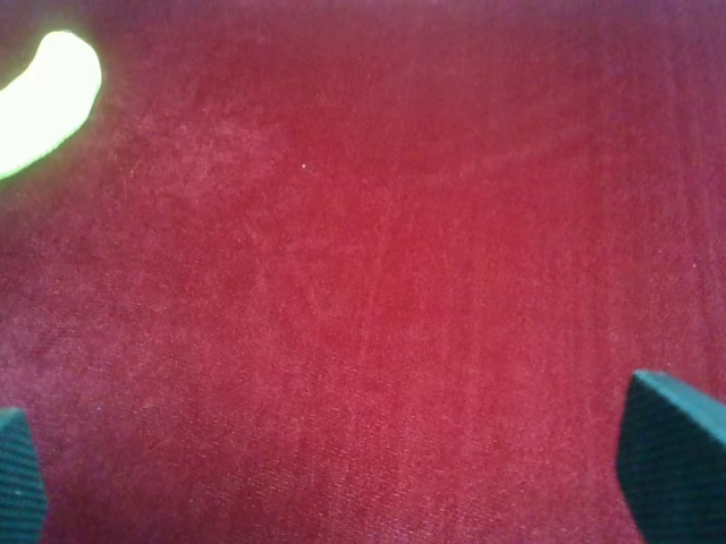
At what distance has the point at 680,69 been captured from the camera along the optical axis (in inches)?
20.65

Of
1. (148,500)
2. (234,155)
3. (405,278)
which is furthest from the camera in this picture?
(234,155)

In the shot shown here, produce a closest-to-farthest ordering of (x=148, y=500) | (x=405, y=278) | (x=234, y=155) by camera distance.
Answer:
(x=148, y=500), (x=405, y=278), (x=234, y=155)

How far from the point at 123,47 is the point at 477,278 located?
0.339 m

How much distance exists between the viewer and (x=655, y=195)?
46.0 centimetres

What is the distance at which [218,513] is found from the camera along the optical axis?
355mm

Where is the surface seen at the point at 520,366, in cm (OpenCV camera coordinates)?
(8.5, 4.6, 39.5)

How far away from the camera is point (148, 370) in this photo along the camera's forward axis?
0.399 metres

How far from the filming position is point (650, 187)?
1.521 feet

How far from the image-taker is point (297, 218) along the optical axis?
0.455m

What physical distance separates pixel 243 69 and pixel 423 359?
278mm

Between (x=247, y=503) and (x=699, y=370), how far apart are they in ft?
0.844

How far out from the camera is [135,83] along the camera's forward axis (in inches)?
20.74

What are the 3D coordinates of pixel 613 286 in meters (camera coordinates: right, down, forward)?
(0.147, 0.000, 0.423)

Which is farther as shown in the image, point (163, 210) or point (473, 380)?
point (163, 210)

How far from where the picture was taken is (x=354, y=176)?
47.4 centimetres

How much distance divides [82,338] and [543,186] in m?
0.305

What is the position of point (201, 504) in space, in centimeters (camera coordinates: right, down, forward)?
(-8.6, 11.2, 35.8)

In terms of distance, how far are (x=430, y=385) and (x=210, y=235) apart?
17.4 centimetres

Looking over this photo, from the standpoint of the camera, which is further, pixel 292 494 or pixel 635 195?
pixel 635 195

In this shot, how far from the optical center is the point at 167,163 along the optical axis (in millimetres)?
483

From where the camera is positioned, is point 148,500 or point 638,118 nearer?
point 148,500

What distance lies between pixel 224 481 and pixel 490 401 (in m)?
0.149
